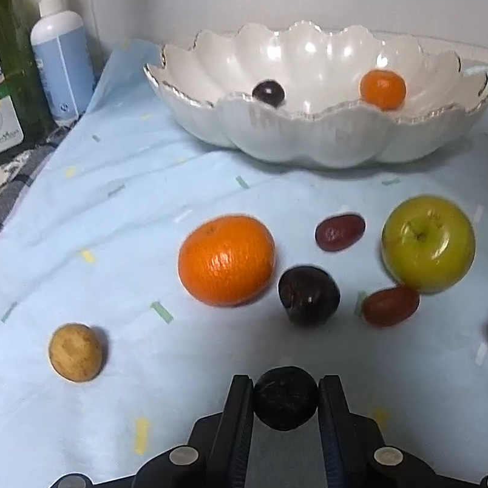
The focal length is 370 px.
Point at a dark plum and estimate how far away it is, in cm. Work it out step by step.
Pixel: (308, 296)
Opposite edges: (296, 265), (322, 323)
Size in the image = √((322 − 296)² + (323 − 265)²) = 64 px
Real size ≈ 2.9 cm
Distance = focal length × real size ÷ size in the image = 370 × 2.9 ÷ 64 = 16.8 cm
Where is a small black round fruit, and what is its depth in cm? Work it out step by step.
Pixel: (286, 398)
Opposite edges: (285, 366), (285, 431)
Size in the image = 431 − 366 = 65 px
Real size ≈ 2.1 cm
Distance = focal length × real size ÷ size in the image = 370 × 2.1 ÷ 65 = 12.0 cm
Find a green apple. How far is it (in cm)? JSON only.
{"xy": [428, 243], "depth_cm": 16.0}
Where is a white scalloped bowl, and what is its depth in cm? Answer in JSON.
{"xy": [320, 133], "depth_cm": 19.5}
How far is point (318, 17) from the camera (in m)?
0.357
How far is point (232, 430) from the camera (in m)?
0.088
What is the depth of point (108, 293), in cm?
18.1
